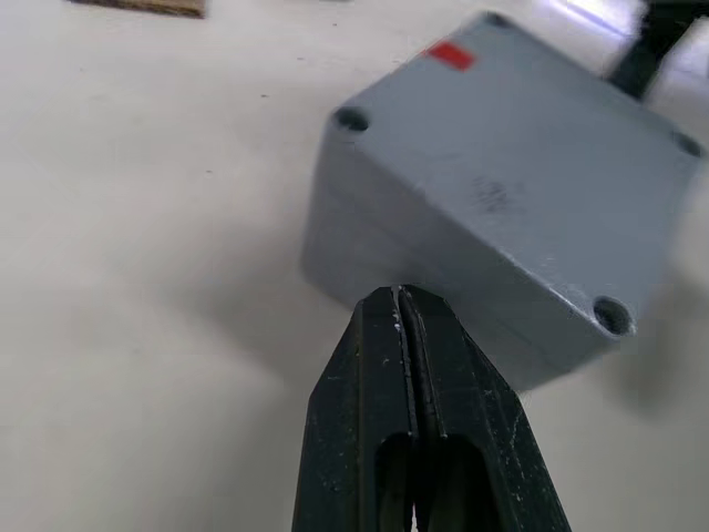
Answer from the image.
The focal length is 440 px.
Estimate the real-world distance between the spot at [490, 185] and the spot at [517, 378]. Round it. 4 cm.
Estimate the real-world distance between the spot at [325, 147] and the spot at [224, 252]. Round it. 6 cm.
Estimate the real-world distance between the spot at [527, 354] and the spot at [554, 494]. Round it. 4 cm.
Please tell me the depth of the spot at [527, 354] as seen from the camera. Round it. 9 cm.
Compute the depth of the spot at [554, 494] in camera coordinates. Round it. 5 cm.
